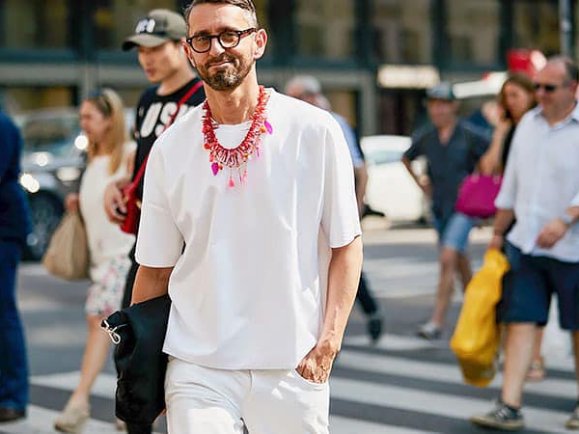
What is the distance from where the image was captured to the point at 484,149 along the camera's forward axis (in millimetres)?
14982

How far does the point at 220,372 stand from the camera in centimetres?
536

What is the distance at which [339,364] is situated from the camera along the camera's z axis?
13358mm

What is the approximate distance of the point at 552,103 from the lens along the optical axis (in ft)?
32.1

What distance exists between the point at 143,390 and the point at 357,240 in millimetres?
748

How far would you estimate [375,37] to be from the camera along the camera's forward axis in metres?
51.7

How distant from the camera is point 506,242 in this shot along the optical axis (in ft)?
33.6

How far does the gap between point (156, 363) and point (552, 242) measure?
4.40 m

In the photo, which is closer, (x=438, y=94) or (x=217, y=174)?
(x=217, y=174)

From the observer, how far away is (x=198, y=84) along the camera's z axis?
8.12 metres

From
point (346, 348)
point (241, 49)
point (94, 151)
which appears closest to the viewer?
point (241, 49)

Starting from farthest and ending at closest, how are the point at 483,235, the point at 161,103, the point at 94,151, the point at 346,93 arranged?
the point at 346,93 > the point at 483,235 > the point at 94,151 > the point at 161,103

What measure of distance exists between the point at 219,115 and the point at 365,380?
711 centimetres

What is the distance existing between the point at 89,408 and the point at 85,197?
1245 millimetres

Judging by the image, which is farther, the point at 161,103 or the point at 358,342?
the point at 358,342

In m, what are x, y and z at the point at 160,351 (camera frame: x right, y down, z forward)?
(-0.37, 0.39, 5.49)

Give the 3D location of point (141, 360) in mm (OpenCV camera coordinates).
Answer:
(-421, 407, 5432)

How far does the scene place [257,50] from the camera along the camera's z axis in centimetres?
545

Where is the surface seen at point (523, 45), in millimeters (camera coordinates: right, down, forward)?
(7082, -5184, 58012)

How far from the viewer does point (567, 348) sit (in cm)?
1331

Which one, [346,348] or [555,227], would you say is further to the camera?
[346,348]

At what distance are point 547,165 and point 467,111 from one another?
95.3 feet

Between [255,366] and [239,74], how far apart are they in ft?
2.68
